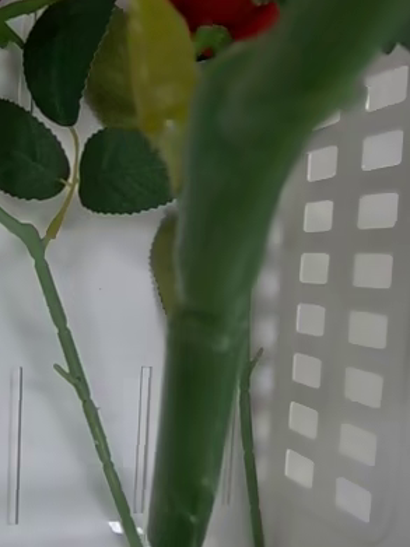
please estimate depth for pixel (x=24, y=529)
240 mm
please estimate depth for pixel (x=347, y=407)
242 mm
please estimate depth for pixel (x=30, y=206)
240 mm
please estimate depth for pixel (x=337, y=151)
257 mm
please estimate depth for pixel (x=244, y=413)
276 mm
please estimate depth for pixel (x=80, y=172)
225 mm
